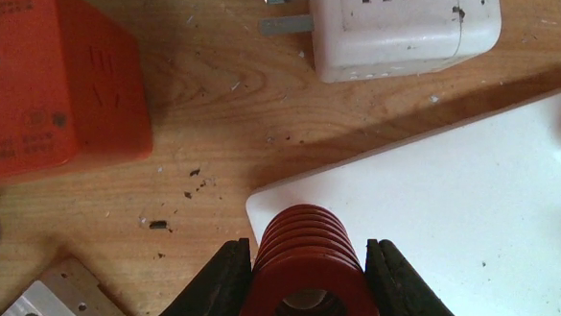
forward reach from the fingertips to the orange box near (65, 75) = 0.034 m
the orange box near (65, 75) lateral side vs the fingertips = Left
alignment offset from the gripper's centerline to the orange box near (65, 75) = 0.073 m to the left, then 0.038 m up
